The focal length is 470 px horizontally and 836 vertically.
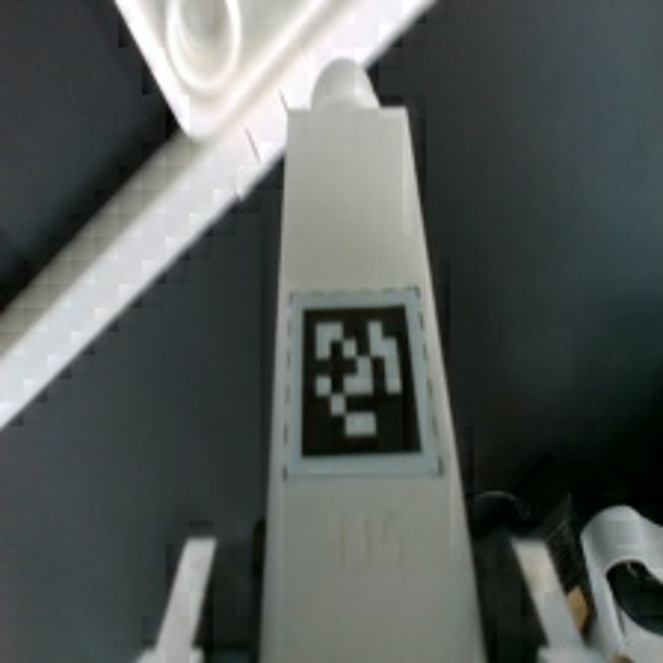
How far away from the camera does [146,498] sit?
1.099 feet

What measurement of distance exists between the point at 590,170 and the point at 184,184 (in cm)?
26.0

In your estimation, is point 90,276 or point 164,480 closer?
point 90,276

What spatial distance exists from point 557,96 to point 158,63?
0.230m

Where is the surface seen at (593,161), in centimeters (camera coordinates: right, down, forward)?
(17.1, -6.2, 31.3)

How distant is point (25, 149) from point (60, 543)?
175 millimetres

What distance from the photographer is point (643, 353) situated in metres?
0.399

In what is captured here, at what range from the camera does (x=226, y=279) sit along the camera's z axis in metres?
0.283

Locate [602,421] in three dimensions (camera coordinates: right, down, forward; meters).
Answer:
(0.237, 0.048, 0.419)

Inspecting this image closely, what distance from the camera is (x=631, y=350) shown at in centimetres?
39.4

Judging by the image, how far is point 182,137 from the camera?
0.776 ft

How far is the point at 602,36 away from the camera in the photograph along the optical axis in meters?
0.280

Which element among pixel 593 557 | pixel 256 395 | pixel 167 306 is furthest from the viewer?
pixel 593 557

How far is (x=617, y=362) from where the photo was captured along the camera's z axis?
39.6cm

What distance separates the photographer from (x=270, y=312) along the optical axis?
0.980 feet

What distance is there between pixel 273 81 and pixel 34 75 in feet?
0.368

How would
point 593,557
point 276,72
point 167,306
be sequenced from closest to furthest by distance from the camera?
point 276,72 → point 167,306 → point 593,557

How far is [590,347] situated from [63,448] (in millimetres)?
392

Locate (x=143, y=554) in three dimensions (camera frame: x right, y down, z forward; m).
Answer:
(-0.147, 0.098, 0.357)

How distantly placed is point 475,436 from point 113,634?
1.020 ft

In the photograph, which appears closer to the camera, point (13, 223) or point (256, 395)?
point (13, 223)

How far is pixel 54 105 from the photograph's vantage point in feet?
0.743

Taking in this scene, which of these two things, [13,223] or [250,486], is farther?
[250,486]
